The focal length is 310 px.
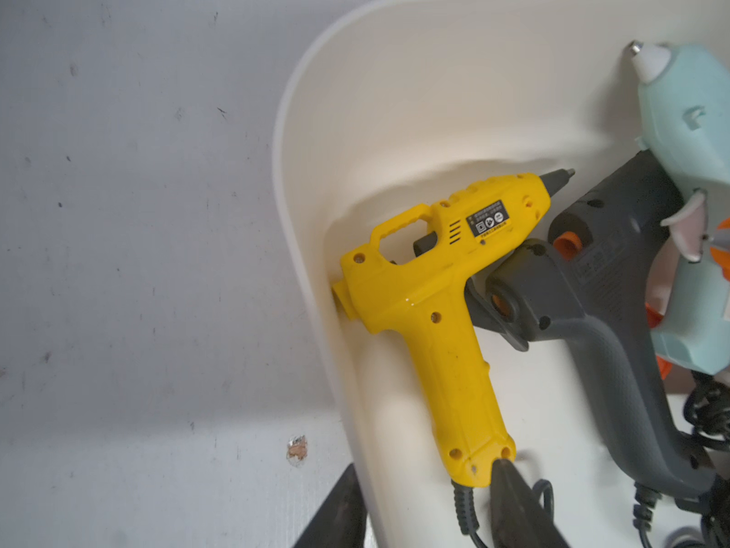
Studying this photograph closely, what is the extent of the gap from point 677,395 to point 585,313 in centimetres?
9.0

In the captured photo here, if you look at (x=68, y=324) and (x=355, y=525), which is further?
(x=68, y=324)

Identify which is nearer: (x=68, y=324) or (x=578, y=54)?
(x=578, y=54)

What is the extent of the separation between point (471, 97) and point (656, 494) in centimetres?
20.8

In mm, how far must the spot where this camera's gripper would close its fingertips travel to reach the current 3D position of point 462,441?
35

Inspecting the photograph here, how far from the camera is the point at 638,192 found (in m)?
0.126

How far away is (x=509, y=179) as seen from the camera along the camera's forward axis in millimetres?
123

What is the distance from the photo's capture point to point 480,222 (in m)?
0.120

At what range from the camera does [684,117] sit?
11.2 cm

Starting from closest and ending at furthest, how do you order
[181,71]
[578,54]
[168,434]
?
1. [578,54]
2. [168,434]
3. [181,71]

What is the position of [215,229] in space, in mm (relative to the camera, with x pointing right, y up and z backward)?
(-69, 19, -153)

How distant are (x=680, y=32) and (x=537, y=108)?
0.180 ft

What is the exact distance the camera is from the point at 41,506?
0.135 m

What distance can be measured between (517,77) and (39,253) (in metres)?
0.210

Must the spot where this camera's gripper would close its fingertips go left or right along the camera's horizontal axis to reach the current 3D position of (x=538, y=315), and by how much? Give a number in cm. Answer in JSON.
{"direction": "right", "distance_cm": 6.3}

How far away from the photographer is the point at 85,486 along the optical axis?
13.7 cm

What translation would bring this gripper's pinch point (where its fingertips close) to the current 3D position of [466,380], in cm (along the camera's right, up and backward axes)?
(3.0, 1.3, -2.5)

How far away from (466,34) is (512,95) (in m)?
0.044

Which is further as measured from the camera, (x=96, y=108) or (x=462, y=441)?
(x=96, y=108)

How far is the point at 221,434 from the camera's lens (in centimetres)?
14.3

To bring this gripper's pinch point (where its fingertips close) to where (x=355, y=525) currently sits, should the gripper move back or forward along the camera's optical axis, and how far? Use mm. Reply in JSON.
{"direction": "back", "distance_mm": 21}

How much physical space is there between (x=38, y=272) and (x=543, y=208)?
8.44 inches

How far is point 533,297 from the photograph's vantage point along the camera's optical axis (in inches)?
4.86

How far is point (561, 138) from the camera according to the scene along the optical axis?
143 mm

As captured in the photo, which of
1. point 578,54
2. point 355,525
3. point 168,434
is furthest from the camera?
point 168,434

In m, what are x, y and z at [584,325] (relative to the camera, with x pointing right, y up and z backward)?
(0.099, -0.022, -0.128)

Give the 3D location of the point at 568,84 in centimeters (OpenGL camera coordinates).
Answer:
(8.8, 7.7, -12.5)
